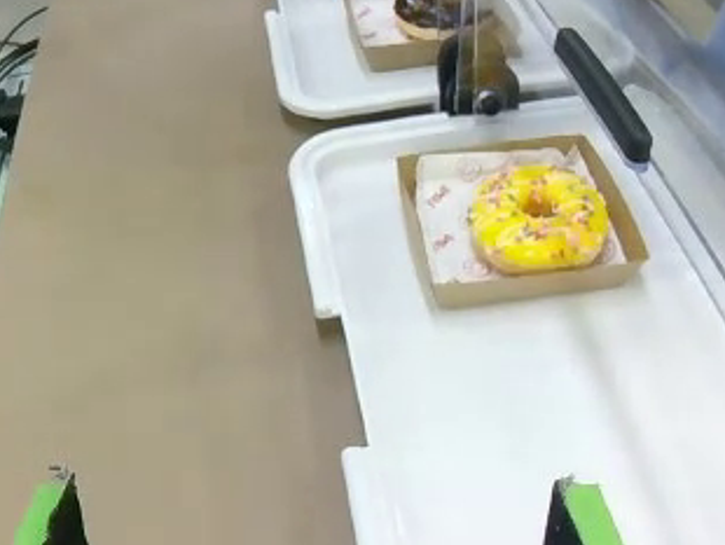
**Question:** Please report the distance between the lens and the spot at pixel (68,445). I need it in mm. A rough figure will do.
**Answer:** Roughly 484 mm

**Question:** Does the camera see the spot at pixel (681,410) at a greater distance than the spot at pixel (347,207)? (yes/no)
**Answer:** No

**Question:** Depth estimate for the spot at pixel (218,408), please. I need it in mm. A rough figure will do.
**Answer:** Roughly 499 mm

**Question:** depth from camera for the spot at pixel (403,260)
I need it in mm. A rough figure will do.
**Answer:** Roughly 568 mm

